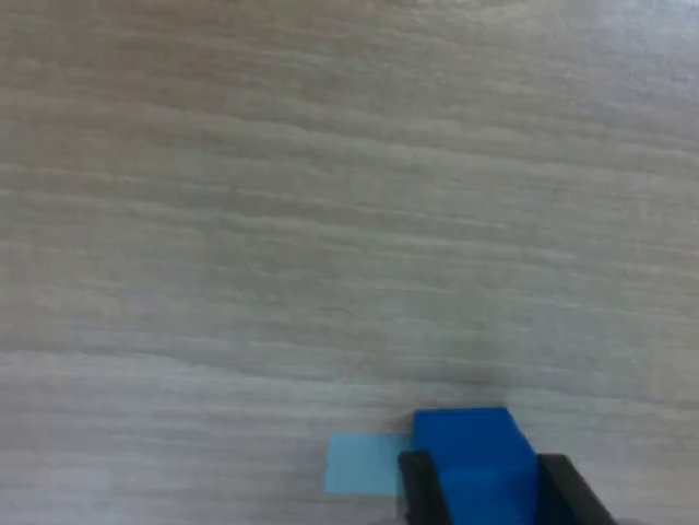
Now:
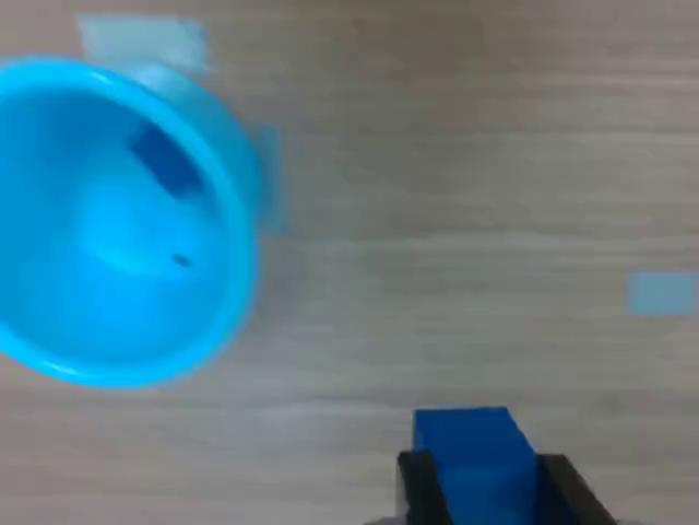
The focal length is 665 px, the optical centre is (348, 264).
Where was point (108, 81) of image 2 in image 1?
out of view
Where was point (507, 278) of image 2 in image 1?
[129, 428]
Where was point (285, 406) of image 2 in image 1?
out of view
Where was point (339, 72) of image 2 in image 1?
out of view
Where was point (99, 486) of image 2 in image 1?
out of view
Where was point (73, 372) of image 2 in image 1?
out of view
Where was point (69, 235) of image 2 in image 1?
out of view
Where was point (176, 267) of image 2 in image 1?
out of view
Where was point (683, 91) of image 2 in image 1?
[399, 161]
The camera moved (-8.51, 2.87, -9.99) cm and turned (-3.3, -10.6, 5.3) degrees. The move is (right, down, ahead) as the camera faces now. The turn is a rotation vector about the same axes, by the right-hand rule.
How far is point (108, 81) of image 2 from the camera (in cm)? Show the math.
In image 1: out of view, so can't triangulate
Depth by eye ≈ 17.7 cm
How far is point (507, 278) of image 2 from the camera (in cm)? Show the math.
In image 1: (129, 428)
Lens distortion: small
Corrected for the turn = (129, 428) rotated by (3.3, 10.6, -5.3) degrees = (274, 395)
Shift in x = 274 - 507 = -233 px
Pixels from centre = 274 - 348 = -74 px
Depth = (focal length · move right - pixels from centre · move ahead) / shift = (665 · (-8.51) - (-74) · (-9.99)) / (-233) = (-5659.15 - 739.26) / (-233) = -6398.41 / (-233) = 27.5 cm
